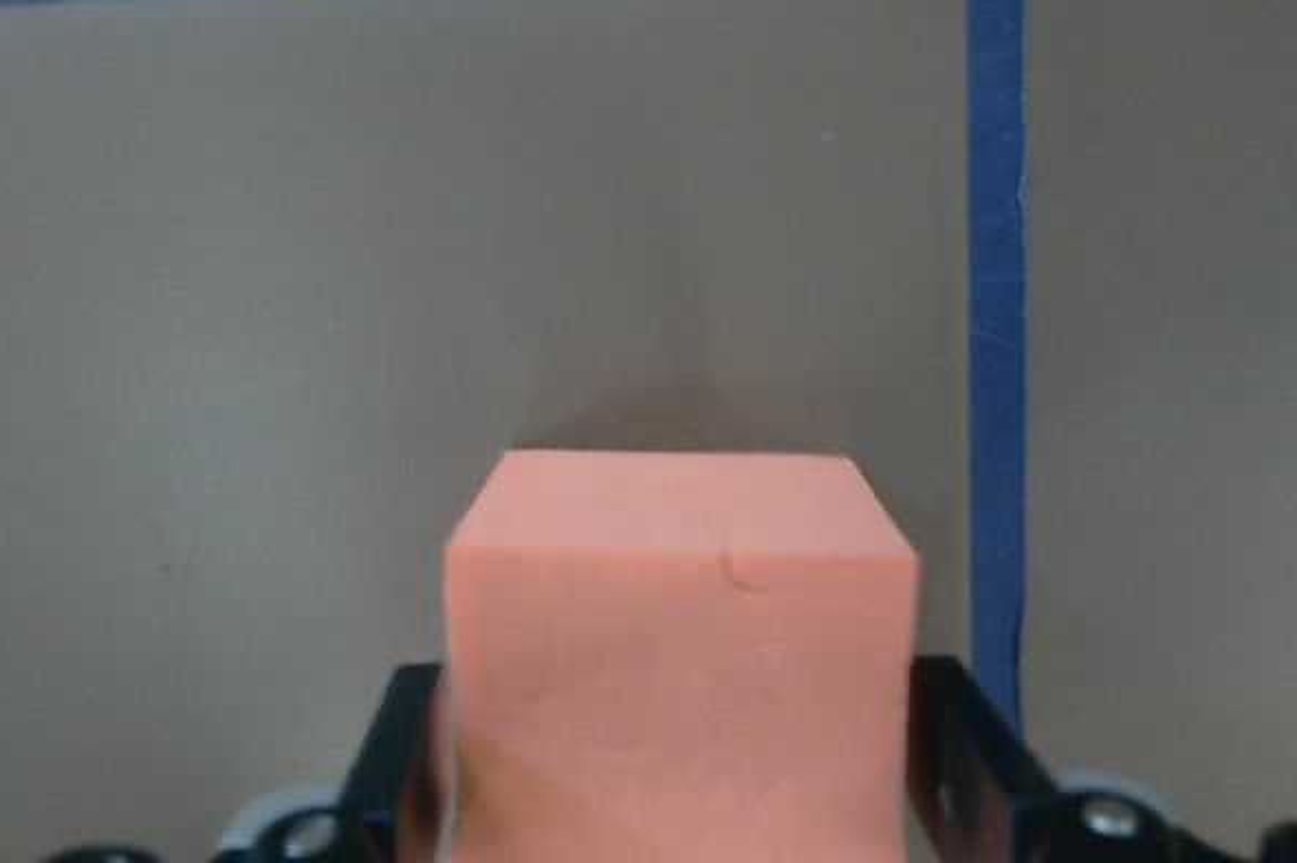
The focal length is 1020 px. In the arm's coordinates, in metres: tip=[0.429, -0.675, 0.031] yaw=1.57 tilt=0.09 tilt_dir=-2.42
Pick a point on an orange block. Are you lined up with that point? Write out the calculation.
Orange block: at (681, 668)
Where the gripper would land: (673, 705)
Error right in the picture ≈ 0.001 m
Error up in the picture ≈ 0.017 m
Picture right, in the arm's axes = (cos(yaw), sin(yaw)) = (cos(1.57), sin(1.57)) = (0.001, 1.000)
Picture up, in the arm's axes = (-sin(yaw), cos(yaw)) = (-1.000, 0.001)
Move = error right × picture right + error up × picture up = 0.001 × (0.001, 1.000) + 0.017 × (-1.000, 0.001) = (-0.017, 0.001) m
New position = tip + move = (0.429, -0.675) + (-0.017, 0.001) = (0.412, -0.674) m
Distance to move = √((-0.017)² + 0.001²) = 0.017 m
Lined up (within 0.02 m)? 0.017 < 0.02, so yes
